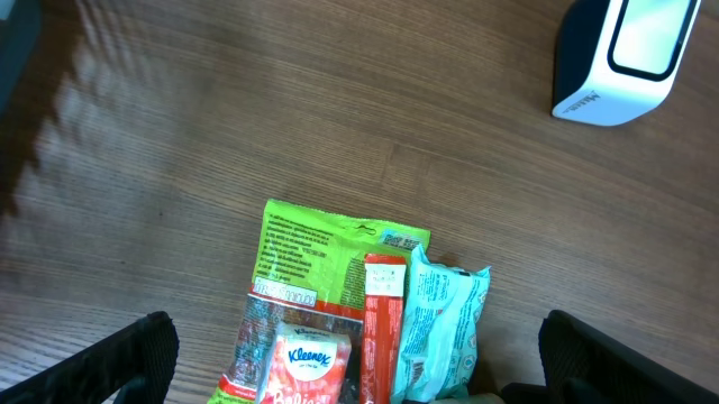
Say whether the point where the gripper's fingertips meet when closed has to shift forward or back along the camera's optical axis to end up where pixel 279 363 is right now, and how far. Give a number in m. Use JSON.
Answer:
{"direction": "forward", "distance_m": 0.142}

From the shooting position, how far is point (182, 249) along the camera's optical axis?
0.284 meters

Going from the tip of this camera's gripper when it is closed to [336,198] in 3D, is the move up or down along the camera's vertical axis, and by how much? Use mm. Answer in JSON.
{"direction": "up", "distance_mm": 38}

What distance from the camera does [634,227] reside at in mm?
383

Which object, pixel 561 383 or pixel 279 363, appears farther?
pixel 279 363

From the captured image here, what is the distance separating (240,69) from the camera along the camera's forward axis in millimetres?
306

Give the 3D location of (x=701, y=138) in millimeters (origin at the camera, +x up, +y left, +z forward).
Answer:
(74, -393, 415)

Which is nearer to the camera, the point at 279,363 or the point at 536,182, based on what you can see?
the point at 279,363

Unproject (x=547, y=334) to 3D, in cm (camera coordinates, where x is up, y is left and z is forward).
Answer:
(-3.4, -4.8, 9.2)

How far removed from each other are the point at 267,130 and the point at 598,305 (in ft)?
1.189

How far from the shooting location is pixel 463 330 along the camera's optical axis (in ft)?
0.973

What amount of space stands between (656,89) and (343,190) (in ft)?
0.968

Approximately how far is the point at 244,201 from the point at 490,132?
0.780 ft

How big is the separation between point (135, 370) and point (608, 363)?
0.098 meters

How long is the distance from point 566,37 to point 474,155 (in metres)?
0.154

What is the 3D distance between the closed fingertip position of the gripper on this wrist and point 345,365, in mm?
175

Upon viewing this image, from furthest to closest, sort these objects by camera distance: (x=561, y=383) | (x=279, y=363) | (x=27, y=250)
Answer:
1. (x=27, y=250)
2. (x=279, y=363)
3. (x=561, y=383)

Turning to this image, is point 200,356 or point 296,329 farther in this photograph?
point 200,356

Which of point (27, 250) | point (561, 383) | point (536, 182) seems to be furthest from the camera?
point (536, 182)

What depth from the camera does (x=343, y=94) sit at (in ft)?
1.063

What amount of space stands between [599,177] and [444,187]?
17.8 centimetres

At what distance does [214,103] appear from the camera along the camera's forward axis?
29.9 cm

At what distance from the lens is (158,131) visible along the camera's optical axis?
0.287 meters

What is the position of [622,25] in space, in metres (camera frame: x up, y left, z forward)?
(0.150, -0.222, 0.304)

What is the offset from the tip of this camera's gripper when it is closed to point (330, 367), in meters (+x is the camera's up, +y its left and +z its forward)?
(-0.078, 0.019, 0.151)

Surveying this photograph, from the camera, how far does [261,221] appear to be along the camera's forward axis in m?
0.299

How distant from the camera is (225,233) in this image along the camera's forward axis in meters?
0.292
